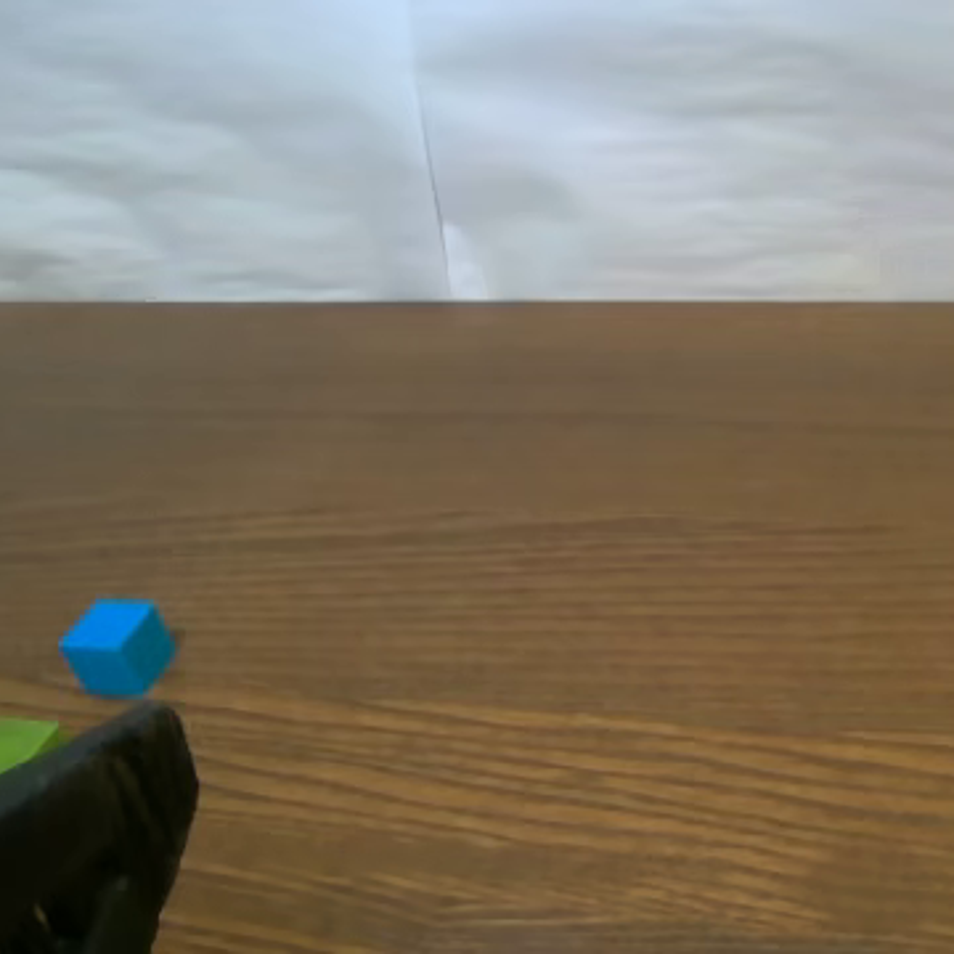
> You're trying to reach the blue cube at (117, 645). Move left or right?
Left
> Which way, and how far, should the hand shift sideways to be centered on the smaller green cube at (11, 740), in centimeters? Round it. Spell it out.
Left by twenty centimetres
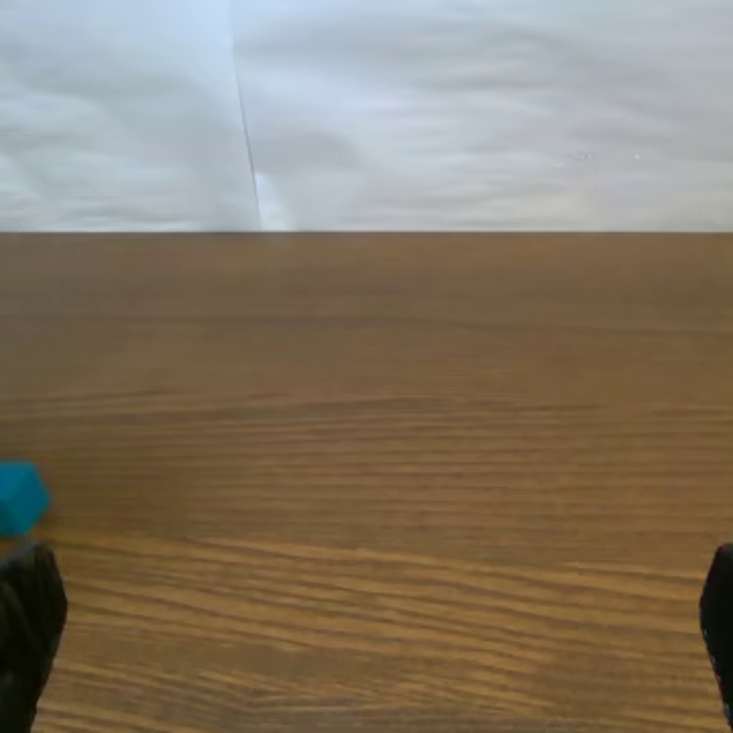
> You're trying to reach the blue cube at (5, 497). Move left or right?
Left
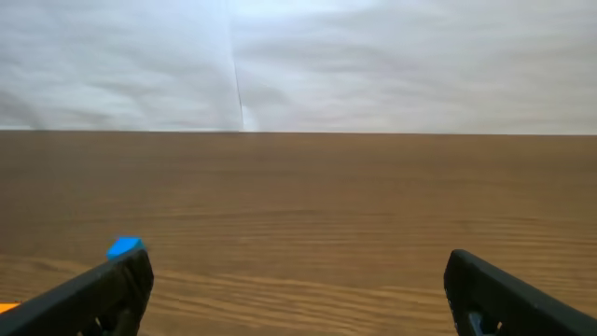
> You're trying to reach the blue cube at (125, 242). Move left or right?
Left
